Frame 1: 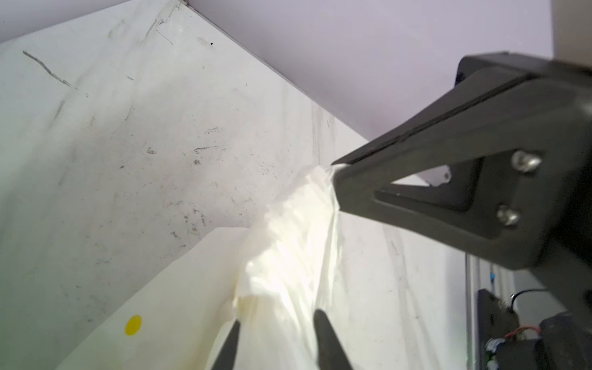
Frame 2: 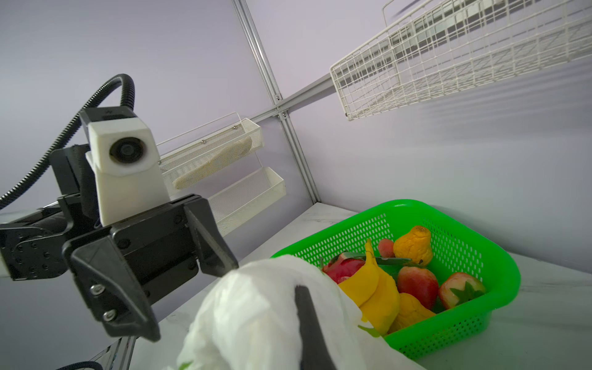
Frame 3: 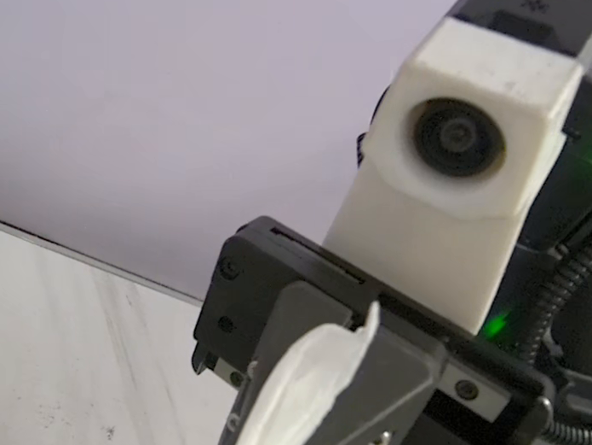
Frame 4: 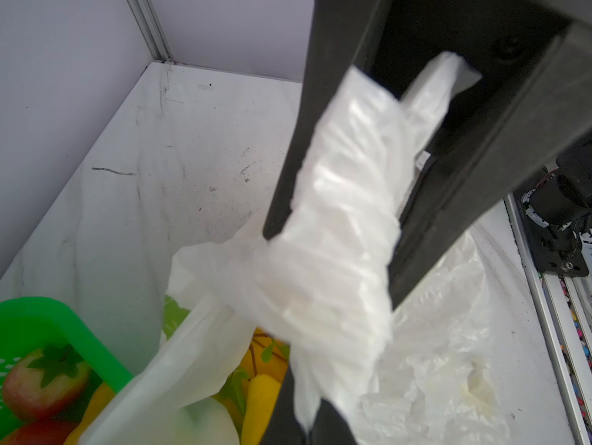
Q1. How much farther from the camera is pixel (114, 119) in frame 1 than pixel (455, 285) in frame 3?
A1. 0.149 m.

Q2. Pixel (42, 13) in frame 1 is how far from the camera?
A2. About 0.351 m.

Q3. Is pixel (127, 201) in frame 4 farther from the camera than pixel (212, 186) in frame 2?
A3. No.

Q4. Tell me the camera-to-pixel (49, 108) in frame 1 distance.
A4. About 0.301 m.

